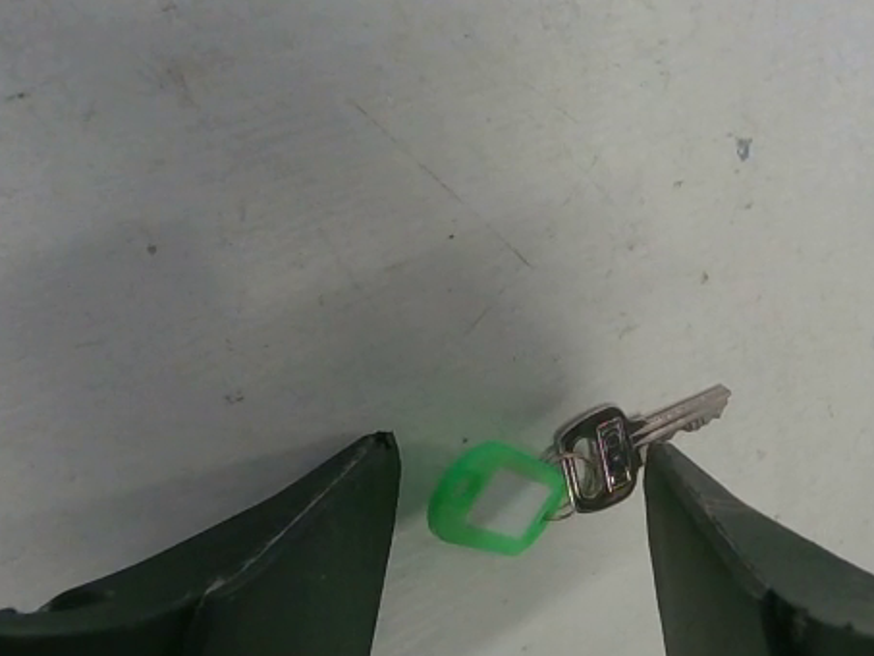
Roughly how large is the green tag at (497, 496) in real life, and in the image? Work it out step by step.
True span ~ 2.3 cm
Edge pixels: (472, 547), (520, 452)
Span in the image = sqrt((520 - 472)**2 + (547 - 452)**2) = 106 px
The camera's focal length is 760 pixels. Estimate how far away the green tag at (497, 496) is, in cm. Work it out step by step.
Depth = focal length * true span / span in the image = 760 * 2.3 / 106 = 16.5 cm
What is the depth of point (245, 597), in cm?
7.8
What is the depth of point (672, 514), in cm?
11.5
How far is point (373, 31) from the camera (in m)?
0.127
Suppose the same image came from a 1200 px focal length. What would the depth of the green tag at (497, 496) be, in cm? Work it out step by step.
Depth = focal length * true span / span in the image = 1200 * 2.3 / 106 = 26.0 cm
